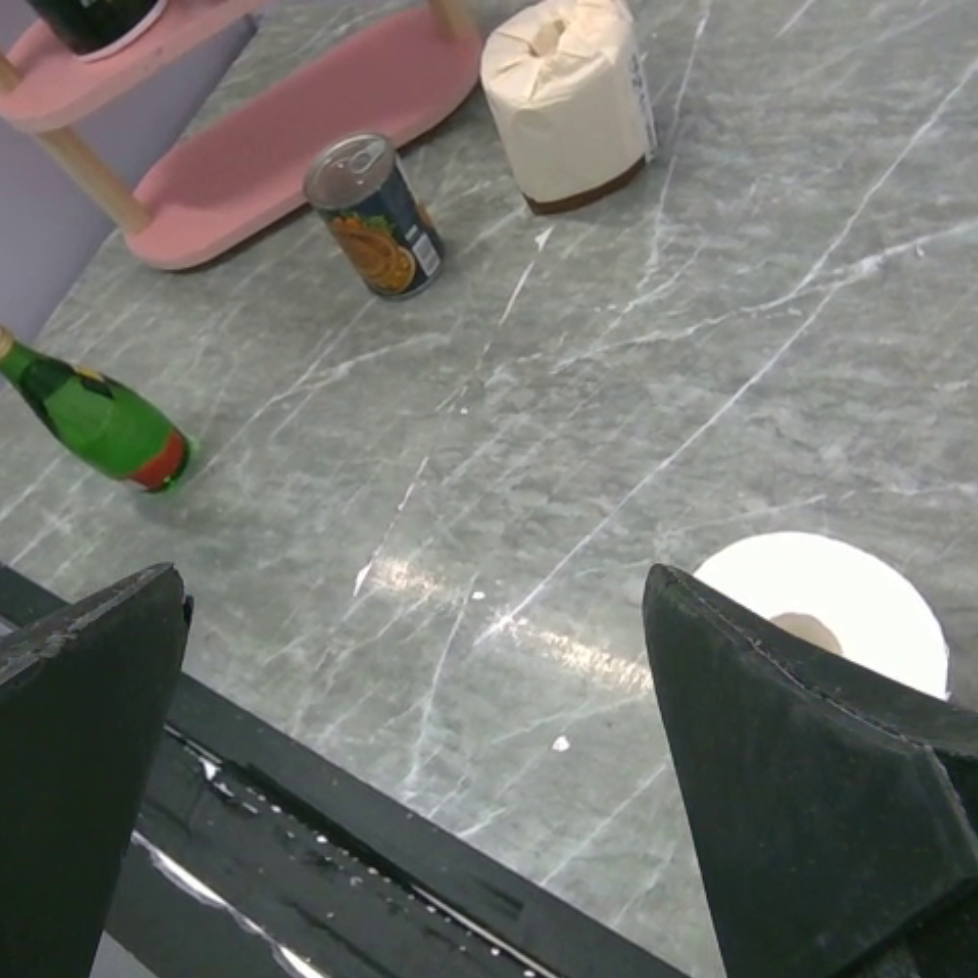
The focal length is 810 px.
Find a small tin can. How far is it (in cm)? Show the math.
Position in the image: (354, 184)
Opposite edges: (331, 145), (425, 286)
Span in pixels = sqrt((425 - 331)^2 + (286 - 145)^2) = 169 px
Actual span ≈ 12.6 cm
Distance = focal length * actual span / span in pixels = 810 * 12.6 / 169 = 60.4 cm
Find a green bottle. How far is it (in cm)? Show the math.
Position in the image: (94, 417)
Opposite edges: (54, 435), (96, 374)
Span in pixels = sqrt((96 - 54)^2 + (435 - 374)^2) = 74 px
Actual span ≈ 5.4 cm
Distance = focal length * actual span / span in pixels = 810 * 5.4 / 74 = 59.1 cm
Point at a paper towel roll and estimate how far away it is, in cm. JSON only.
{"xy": [825, 591], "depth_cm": 34.5}
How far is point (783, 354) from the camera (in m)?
0.514
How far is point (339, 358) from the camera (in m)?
0.656
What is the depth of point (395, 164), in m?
0.576
